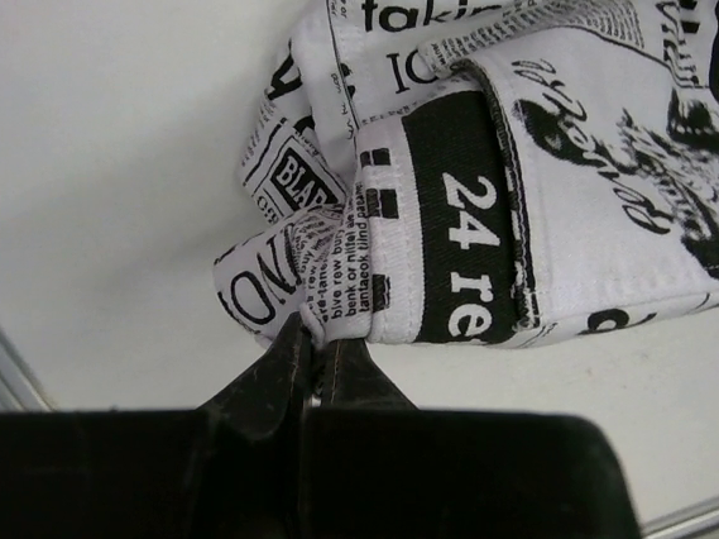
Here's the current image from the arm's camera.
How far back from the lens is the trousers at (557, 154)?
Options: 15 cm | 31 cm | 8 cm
15 cm

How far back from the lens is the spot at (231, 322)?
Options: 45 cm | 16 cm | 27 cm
27 cm

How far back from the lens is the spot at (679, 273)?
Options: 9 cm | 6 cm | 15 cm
15 cm

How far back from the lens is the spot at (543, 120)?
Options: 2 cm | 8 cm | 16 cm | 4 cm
16 cm

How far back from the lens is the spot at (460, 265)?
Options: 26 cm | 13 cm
13 cm

